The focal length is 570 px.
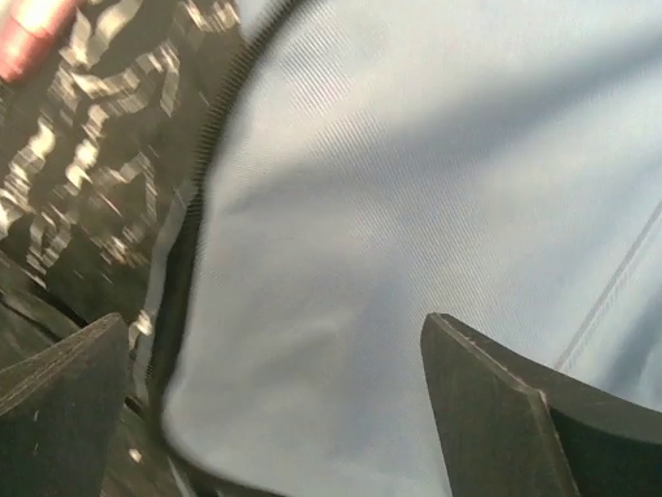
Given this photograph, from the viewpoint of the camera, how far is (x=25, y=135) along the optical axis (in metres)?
0.363

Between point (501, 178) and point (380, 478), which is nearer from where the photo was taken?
point (501, 178)

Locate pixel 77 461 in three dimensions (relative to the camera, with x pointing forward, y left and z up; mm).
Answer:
(107, 50, -42)

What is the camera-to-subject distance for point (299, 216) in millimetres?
245

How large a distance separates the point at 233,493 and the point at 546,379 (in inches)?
8.80

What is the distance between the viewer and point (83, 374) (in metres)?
0.110

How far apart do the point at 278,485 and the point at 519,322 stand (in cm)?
14.4

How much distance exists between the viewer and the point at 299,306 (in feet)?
0.865

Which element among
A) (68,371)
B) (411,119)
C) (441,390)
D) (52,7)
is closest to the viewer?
(68,371)

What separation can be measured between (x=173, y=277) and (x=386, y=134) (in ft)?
0.378

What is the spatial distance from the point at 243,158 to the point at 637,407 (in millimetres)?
179

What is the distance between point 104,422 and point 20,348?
0.965 feet

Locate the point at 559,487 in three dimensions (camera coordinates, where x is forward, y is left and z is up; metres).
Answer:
(0.080, -0.032, -0.033)

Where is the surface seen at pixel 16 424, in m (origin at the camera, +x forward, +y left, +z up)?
(0.082, 0.048, -0.027)

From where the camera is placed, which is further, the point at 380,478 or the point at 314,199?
the point at 380,478

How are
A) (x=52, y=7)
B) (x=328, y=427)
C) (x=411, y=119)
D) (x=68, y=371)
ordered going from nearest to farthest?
(x=68, y=371), (x=411, y=119), (x=328, y=427), (x=52, y=7)

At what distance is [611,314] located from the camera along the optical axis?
24.1cm

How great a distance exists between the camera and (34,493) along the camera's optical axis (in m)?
0.088

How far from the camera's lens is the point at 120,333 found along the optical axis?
138 millimetres

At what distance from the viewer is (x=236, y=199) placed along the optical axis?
240 millimetres

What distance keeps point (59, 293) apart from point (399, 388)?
233 millimetres

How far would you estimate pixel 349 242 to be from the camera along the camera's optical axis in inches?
9.87

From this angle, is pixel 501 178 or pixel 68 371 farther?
pixel 501 178
